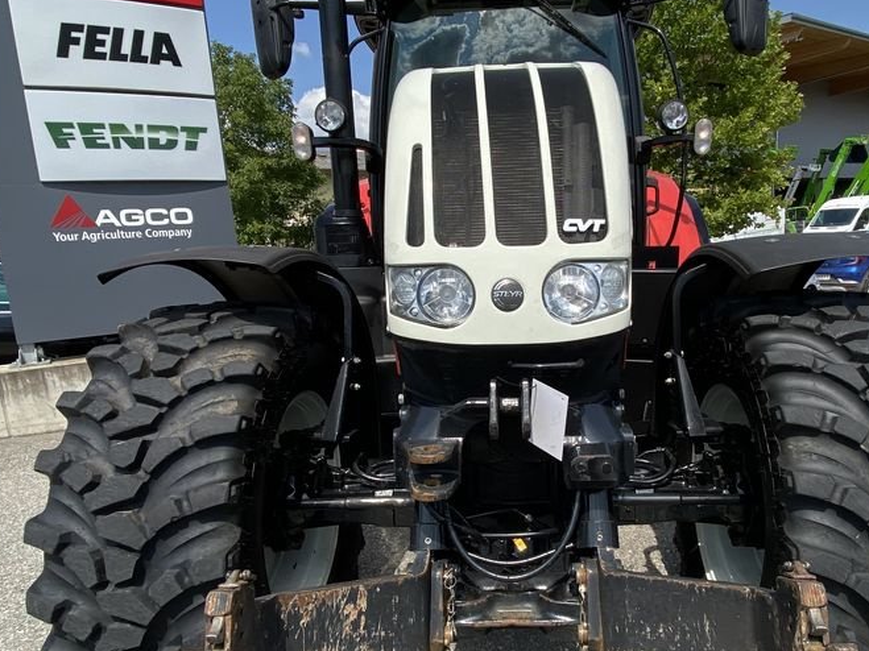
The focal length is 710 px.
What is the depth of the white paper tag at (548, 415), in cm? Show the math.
Opposite edges: (532, 380), (561, 460)
True span ≈ 22.4 cm
Span in the image = sqrt((561 - 532)^2 + (460 - 380)^2) = 85 px
Distance = focal length * true span / span in the image = 710 * 22.4 / 85 = 187.1 cm
